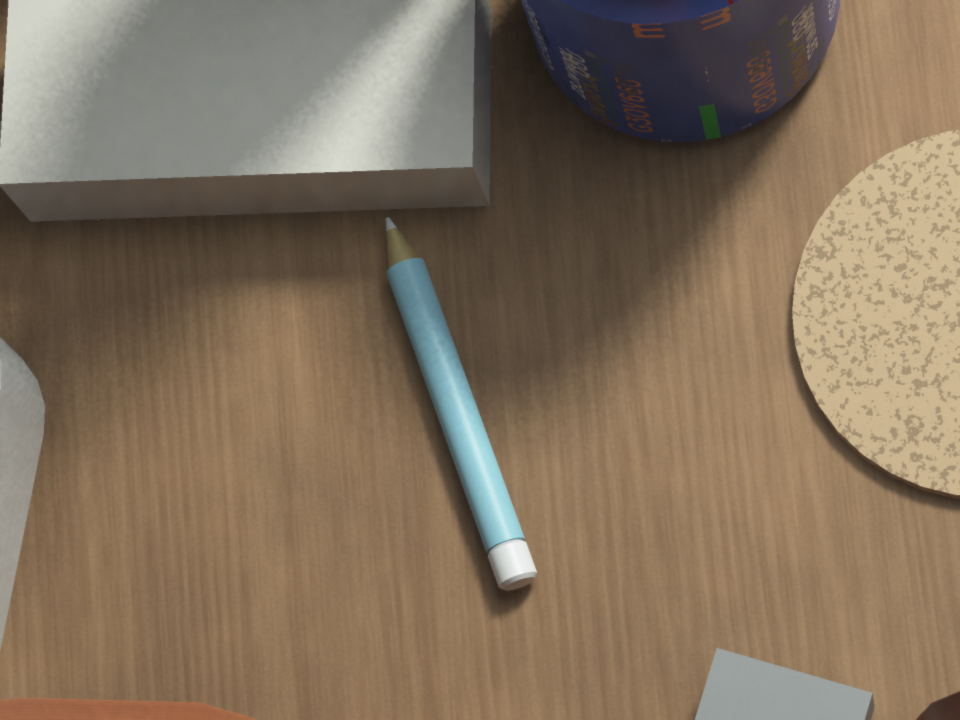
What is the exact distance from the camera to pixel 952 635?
77.5cm

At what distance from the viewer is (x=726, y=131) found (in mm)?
810

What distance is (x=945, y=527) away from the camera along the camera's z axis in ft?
2.569

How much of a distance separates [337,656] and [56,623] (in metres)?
0.072

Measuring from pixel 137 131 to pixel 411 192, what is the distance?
0.070 meters

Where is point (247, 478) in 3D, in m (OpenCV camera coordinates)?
(-0.058, 0.030, 0.812)

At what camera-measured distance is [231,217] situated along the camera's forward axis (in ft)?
2.729

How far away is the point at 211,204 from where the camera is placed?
0.824m

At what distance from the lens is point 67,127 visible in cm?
81.3

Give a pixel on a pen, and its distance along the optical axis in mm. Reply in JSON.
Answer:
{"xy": [458, 415], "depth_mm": 798}

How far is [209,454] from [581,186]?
11.6 centimetres

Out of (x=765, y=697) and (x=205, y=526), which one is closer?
(x=765, y=697)

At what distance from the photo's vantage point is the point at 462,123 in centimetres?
79.8

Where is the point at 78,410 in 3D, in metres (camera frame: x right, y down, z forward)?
(-0.102, 0.013, 0.823)

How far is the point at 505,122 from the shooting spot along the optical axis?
0.828 meters

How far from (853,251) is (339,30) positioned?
0.456 feet

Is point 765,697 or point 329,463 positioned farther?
point 329,463
